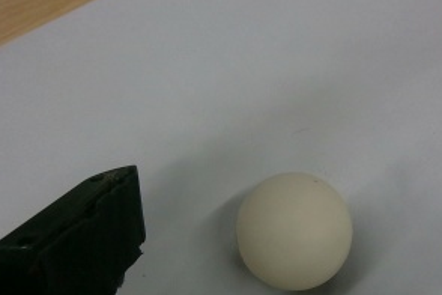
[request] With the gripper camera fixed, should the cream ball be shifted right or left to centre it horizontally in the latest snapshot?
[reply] left
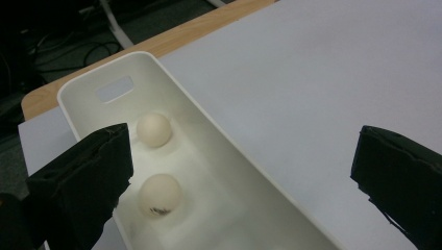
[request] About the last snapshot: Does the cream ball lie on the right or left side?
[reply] left
